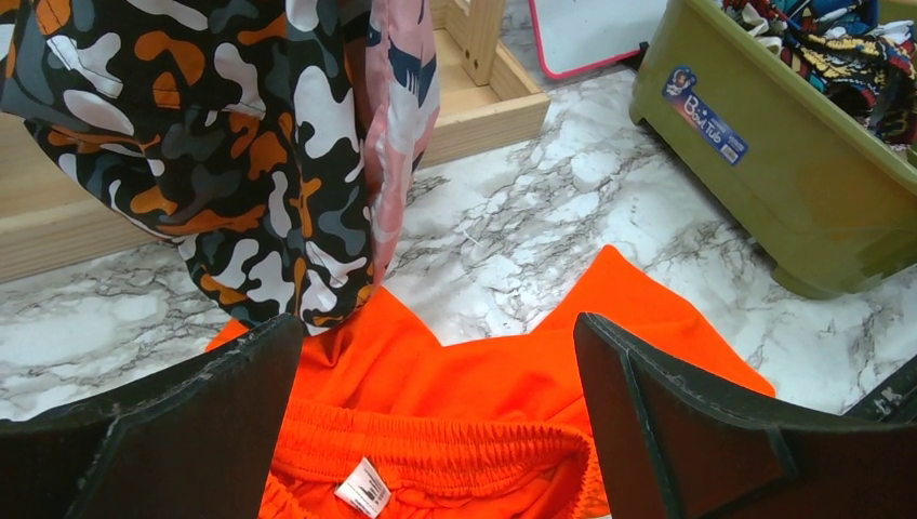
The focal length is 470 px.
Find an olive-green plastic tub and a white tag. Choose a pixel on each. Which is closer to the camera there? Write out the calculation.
Olive-green plastic tub: pixel (816, 189), depth ≈ 40.1 cm
White tag: pixel (361, 491), depth ≈ 30.2 cm
Depths: 30.2 < 40.1
Closer: white tag
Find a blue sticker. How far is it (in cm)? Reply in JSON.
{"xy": [692, 108], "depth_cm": 49.0}
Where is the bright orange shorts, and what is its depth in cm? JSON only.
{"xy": [466, 454], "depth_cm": 29.2}
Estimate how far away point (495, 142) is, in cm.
51.8
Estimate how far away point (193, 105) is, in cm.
23.5
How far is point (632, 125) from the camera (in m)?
0.59
